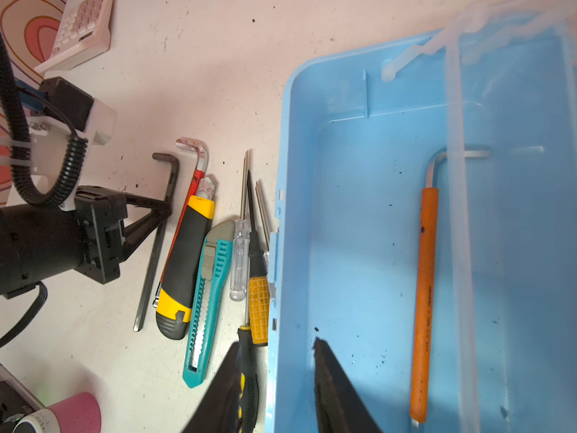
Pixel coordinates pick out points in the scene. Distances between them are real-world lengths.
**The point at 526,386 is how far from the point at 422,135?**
~6.9 inches.

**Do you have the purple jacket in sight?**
No.

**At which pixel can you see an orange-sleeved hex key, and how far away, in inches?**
426,299, 7.3 inches

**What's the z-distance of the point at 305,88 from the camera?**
~7.4 inches.

